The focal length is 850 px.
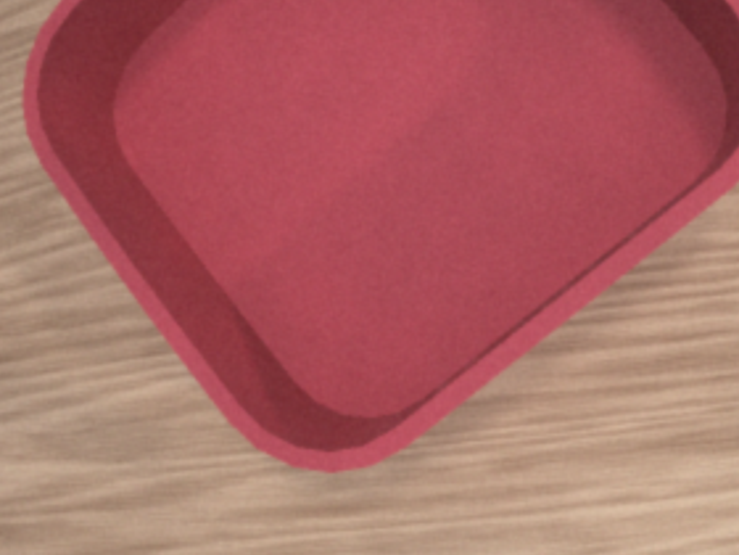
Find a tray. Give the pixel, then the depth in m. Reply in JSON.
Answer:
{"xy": [394, 93], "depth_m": 0.190}

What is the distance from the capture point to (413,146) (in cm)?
19.0

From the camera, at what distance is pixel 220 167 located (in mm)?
201

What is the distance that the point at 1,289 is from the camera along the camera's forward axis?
220 millimetres

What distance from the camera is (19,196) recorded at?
21.8 cm

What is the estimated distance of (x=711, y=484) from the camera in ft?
0.59
